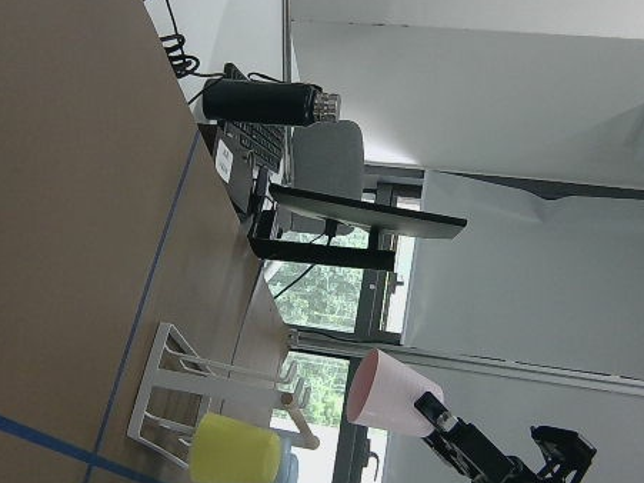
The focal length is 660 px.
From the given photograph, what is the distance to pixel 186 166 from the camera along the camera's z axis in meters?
0.795

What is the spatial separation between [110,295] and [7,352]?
15.9 cm

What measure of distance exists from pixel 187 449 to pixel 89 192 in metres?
0.475

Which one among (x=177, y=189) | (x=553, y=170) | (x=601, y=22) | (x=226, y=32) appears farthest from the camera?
(x=553, y=170)

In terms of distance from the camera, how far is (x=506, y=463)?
0.676m

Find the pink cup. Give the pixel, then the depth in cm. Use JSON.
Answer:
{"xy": [390, 390], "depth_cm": 69.1}

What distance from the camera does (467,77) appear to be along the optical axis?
8.271ft

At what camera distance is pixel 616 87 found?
2445 millimetres

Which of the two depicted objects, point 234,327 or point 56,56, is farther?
point 234,327

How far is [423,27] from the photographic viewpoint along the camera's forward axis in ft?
7.613

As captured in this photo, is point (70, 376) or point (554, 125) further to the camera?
point (554, 125)

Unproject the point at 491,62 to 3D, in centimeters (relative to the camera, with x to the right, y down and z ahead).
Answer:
(61.7, -65.2, 243.0)

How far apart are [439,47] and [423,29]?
10.9 cm

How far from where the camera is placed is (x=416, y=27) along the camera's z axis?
7.635ft

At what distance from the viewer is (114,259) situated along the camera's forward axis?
640 mm

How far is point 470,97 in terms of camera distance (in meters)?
2.634

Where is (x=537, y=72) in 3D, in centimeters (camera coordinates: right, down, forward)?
(78.3, -61.6, 243.9)

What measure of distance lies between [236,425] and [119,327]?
0.169 meters
